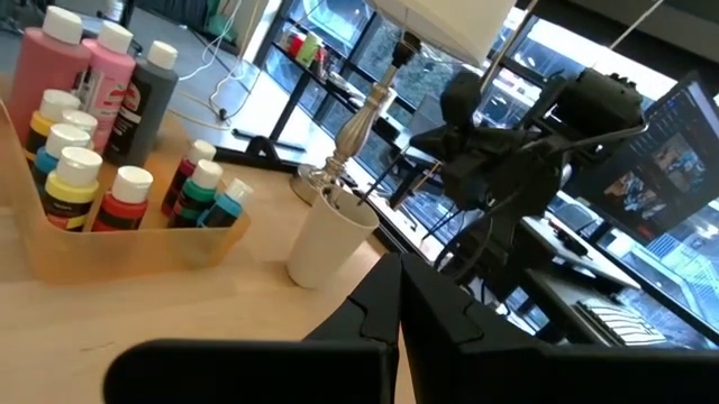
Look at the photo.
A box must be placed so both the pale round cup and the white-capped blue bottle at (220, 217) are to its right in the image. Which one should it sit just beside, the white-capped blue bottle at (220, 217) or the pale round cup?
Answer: The white-capped blue bottle
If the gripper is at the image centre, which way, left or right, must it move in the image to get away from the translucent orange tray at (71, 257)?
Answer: Right
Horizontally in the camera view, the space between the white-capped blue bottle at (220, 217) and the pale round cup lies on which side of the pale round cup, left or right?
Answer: Left
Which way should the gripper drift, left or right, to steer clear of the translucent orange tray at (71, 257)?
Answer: Right
